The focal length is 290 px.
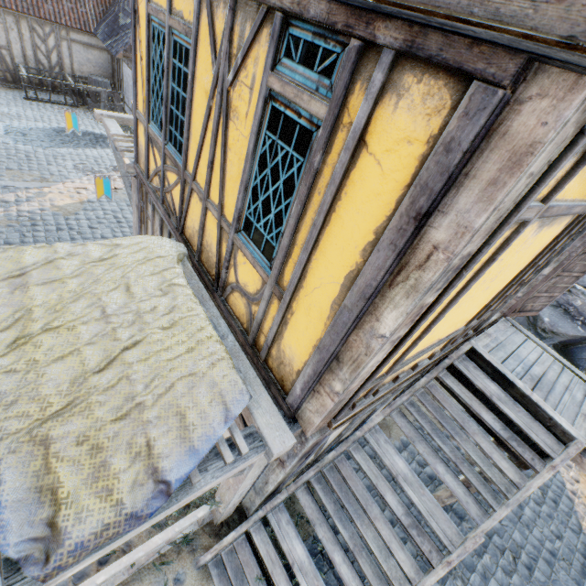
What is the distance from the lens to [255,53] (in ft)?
7.64

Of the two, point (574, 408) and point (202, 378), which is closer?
point (202, 378)

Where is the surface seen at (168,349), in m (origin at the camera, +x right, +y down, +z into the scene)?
(-1.21, 0.55, 2.87)

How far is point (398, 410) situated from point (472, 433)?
3.24 ft

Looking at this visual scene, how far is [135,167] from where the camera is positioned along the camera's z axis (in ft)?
18.3

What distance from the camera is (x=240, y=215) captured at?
2959 mm

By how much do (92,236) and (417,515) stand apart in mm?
10142

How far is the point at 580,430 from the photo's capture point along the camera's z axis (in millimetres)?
3990

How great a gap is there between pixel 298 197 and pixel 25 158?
1254 cm

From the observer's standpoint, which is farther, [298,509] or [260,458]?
[298,509]

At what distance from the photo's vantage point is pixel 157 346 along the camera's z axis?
9.36ft

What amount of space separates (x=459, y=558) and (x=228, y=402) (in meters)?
3.52

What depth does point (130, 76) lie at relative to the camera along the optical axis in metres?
13.9

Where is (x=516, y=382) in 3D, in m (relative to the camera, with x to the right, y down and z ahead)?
(3.30, 1.31, 4.31)

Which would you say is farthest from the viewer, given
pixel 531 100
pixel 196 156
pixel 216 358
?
pixel 196 156

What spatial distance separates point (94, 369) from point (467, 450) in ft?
15.2

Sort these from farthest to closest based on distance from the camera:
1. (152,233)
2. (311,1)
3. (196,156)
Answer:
(152,233)
(196,156)
(311,1)

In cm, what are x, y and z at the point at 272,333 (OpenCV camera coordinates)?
(-20, 39, 284)

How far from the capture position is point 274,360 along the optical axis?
9.76 feet

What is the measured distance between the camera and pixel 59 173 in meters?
9.92

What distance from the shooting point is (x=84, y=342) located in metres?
2.65

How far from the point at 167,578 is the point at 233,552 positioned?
87 cm

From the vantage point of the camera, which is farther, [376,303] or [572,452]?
[572,452]
